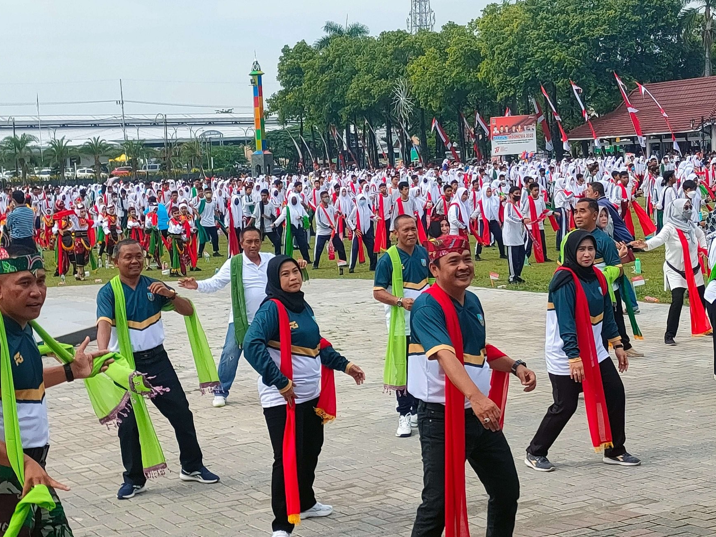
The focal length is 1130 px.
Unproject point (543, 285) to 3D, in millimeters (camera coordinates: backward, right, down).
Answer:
(-18997, 3128, 280)

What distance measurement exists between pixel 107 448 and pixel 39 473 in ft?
16.2

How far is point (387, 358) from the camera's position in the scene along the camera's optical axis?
356 inches

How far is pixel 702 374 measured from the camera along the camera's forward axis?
11196 mm

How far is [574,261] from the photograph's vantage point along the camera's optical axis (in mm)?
7878

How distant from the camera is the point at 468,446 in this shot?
5420 millimetres

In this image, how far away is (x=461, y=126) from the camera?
228 feet

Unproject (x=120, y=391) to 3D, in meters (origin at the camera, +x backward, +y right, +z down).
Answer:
(-5.50, -1.16, 0.60)

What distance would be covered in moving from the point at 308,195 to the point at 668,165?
13.8 metres

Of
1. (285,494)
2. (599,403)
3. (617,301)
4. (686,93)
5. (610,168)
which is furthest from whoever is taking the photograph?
(686,93)

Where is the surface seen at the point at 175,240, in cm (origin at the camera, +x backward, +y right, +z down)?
(-2435, -395, -62)

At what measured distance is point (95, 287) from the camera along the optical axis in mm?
22419

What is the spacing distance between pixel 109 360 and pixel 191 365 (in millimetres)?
7921

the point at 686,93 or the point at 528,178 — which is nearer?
the point at 528,178

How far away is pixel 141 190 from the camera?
3680 centimetres

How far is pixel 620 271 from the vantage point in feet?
36.3

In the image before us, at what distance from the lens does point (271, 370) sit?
21.5ft

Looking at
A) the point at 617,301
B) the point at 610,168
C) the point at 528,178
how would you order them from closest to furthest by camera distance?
the point at 617,301
the point at 528,178
the point at 610,168

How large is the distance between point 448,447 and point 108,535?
2.66 metres

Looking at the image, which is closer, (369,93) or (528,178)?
(528,178)

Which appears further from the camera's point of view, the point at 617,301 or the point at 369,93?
the point at 369,93

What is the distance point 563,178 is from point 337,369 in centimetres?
2676

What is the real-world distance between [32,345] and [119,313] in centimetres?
300
